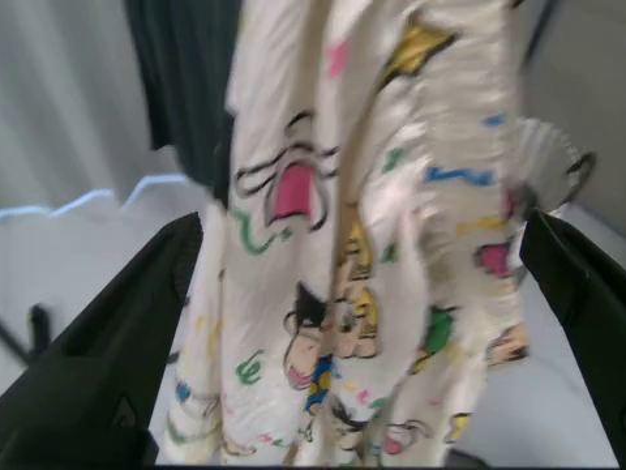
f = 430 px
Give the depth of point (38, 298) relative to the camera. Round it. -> Point (38, 298) sits 1.08 metres from the camera.
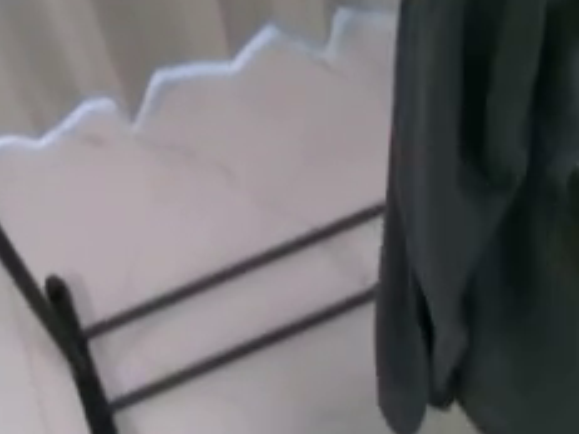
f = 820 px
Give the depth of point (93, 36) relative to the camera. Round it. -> Point (93, 36) sits 1.48 metres from the camera.
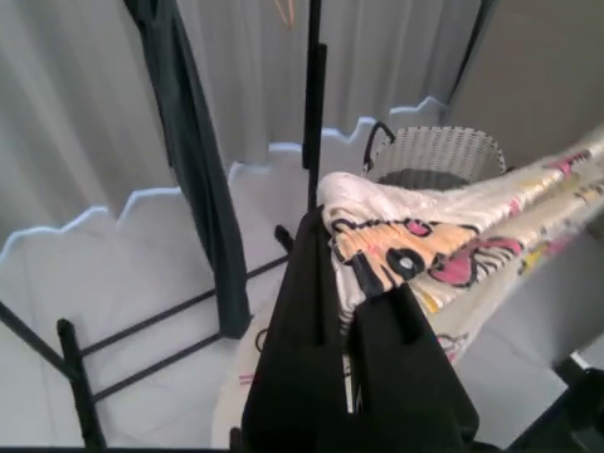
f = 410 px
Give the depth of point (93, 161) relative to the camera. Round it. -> Point (93, 161) sits 1.29 metres from the camera.
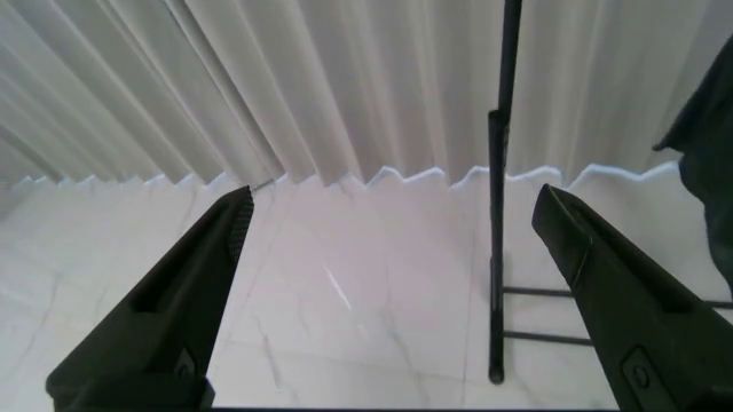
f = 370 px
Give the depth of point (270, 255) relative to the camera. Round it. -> Point (270, 255) sits 1.47 metres from the camera.
